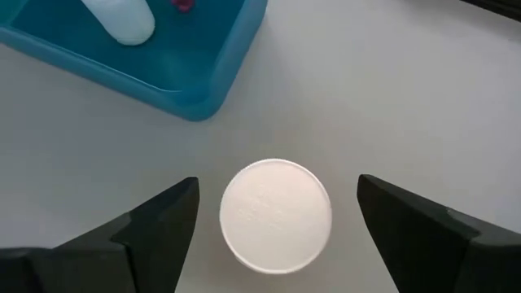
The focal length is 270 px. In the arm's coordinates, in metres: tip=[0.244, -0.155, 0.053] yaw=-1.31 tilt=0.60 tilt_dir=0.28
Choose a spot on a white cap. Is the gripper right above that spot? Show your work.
White cap: at (275, 204)
Going straight down, the gripper lands at: (284, 189)
Offset right in the picture ≈ -0.004 m
Offset up in the picture ≈ -0.006 m
Picture right, in the arm's axes = (cos(yaw), sin(yaw)) = (cos(-1.31), sin(-1.31)) = (0.258, -0.966)
Picture up, in the arm's axes = (-sin(yaw), cos(yaw)) = (0.966, 0.258)
Move = offset right × picture right + offset up × picture up = -0.004 × (0.258, -0.966) + (-0.006) × (0.966, 0.258) = (-0.007, 0.002) m
Goal = tip + move = (0.244, -0.155) + (-0.007, 0.002) = (0.237, -0.153) m
Distance to move = √((-0.007)² + 0.002²) = 0.007 m
Lined up (within 0.02 m)? 0.007 < 0.02, so yes
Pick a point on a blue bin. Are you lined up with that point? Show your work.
Blue bin: at (174, 72)
Going straight down, the gripper lands at: (284, 189)
Offset right in the picture ≈ -0.072 m
Offset up in the picture ≈ 0.087 m
Picture right, in the arm's axes = (cos(yaw), sin(yaw)) = (cos(-1.31), sin(-1.31)) = (0.258, -0.966)
Picture up, in the arm's axes = (-sin(yaw), cos(yaw)) = (0.966, 0.258)
Move = offset right × picture right + offset up × picture up = -0.072 × (0.258, -0.966) + 0.087 × (0.966, 0.258) = (0.065, 0.092) m
Goal = tip + move = (0.244, -0.155) + (0.065, 0.092) = (0.309, -0.063) m
Distance to move = √(0.065² + 0.092²) = 0.113 m
Lined up (within 0.02 m)? 0.113 ≥ 0.02, so no
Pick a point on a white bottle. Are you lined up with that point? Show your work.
White bottle: at (124, 15)
Going straight down, the gripper lands at: (284, 189)
Offset right in the picture ≈ -0.094 m
Offset up in the picture ≈ 0.107 m
Picture right, in the arm's axes = (cos(yaw), sin(yaw)) = (cos(-1.31), sin(-1.31)) = (0.258, -0.966)
Picture up, in the arm's axes = (-sin(yaw), cos(yaw)) = (0.966, 0.258)
Move = offset right × picture right + offset up × picture up = -0.094 × (0.258, -0.966) + 0.107 × (0.966, 0.258) = (0.079, 0.118) m
Goal = tip + move = (0.244, -0.155) + (0.079, 0.118) = (0.323, -0.037) m
Distance to move = √(0.079² + 0.118²) = 0.142 m
Lined up (within 0.02 m)? 0.142 ≥ 0.02, so no
